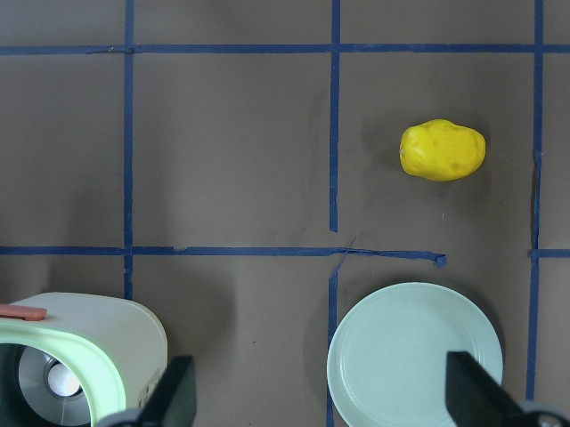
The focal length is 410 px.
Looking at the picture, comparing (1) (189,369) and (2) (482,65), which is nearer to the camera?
(1) (189,369)

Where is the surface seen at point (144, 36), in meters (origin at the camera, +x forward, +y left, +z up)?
(0.481, 0.171, 0.204)

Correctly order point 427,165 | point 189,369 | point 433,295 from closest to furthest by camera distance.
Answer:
point 189,369
point 427,165
point 433,295

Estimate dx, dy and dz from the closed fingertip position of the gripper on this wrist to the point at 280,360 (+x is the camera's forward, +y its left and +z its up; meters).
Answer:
(0.334, 0.022, -0.120)

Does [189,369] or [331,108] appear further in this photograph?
[331,108]

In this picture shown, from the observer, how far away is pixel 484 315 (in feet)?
1.597

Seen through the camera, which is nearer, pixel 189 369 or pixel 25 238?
pixel 189 369

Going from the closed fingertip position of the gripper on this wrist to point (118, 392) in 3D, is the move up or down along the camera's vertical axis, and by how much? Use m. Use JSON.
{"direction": "down", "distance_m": 0.089}

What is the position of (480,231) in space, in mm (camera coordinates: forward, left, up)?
(483, -223, -25)

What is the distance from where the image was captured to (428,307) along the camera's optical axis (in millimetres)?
476

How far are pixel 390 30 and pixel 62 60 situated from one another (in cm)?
38.6

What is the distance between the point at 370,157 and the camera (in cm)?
48.2

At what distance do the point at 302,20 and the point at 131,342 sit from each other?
0.394m

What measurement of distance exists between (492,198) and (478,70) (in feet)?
0.492

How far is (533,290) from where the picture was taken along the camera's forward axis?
0.485 meters

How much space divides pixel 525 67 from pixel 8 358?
65.1 cm

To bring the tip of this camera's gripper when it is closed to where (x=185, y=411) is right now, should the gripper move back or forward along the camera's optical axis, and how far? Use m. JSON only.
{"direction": "back", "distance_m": 0.027}

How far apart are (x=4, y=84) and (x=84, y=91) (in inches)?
3.84

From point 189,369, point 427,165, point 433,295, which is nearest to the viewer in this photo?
point 189,369

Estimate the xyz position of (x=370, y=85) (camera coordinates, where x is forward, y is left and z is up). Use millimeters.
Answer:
(479, -94, 146)

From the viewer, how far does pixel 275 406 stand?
0.496 m

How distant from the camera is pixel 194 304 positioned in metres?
0.492

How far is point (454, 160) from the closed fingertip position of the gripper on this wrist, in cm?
33.1

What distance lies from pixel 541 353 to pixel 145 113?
55.0cm

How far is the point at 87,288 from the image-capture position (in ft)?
1.620

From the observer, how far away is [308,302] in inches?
19.29

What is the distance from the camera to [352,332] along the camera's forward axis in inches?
18.82
